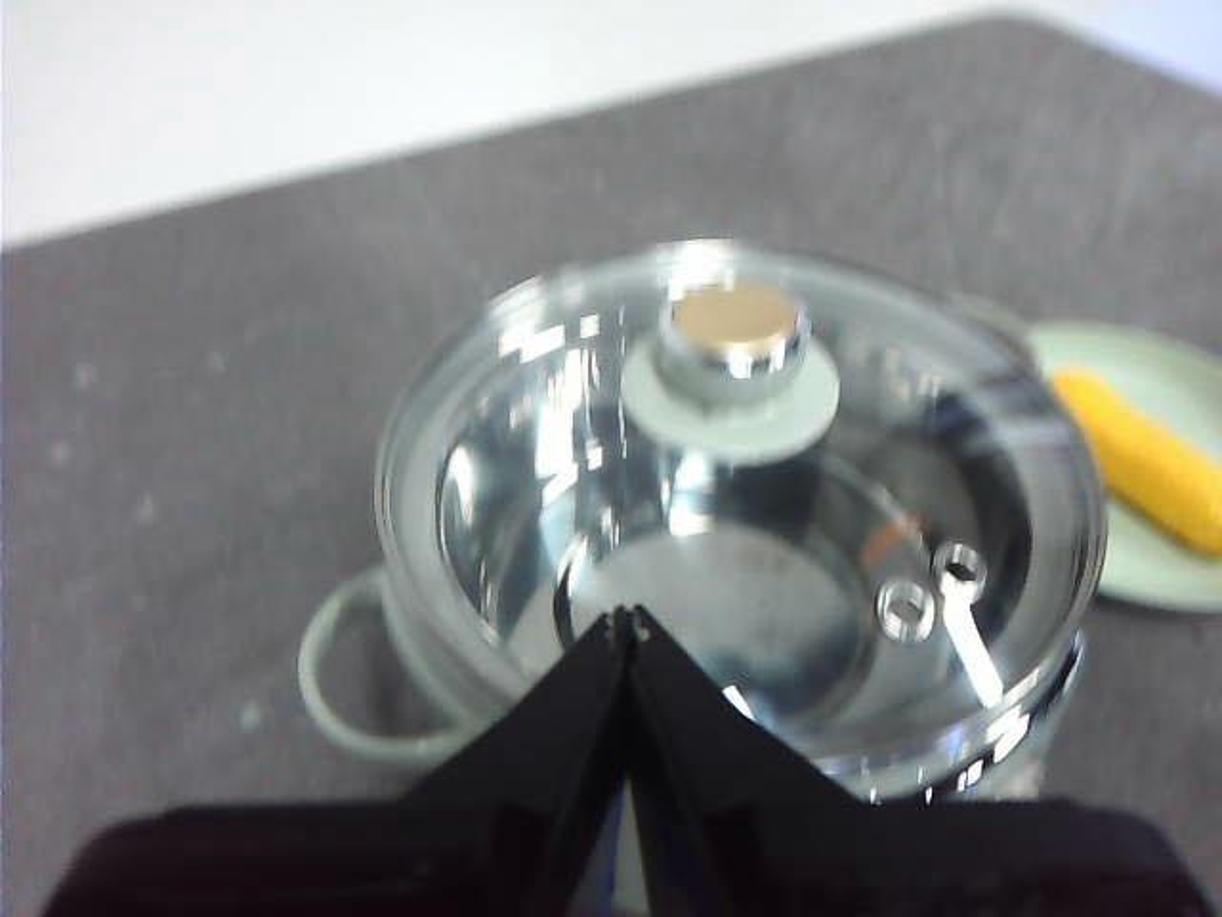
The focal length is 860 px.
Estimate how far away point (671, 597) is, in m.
0.353
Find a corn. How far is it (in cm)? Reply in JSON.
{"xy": [1156, 472], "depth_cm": 44.2}
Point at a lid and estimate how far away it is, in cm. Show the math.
Location: (739, 440)
Edges: (394, 415), (1095, 578)
Span in pixels = √((1095 − 394)² + (578 − 415)²) = 720 px
Physical span ≈ 23.7 cm
Distance from the camera = focal length × physical span / span in pixels = 860 × 23.7 / 720 = 28.3 cm
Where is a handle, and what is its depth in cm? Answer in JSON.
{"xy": [358, 597], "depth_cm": 28.4}
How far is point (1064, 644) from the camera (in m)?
0.249
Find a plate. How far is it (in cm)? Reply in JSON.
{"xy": [1169, 377], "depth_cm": 50.3}
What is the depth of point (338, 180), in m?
0.702
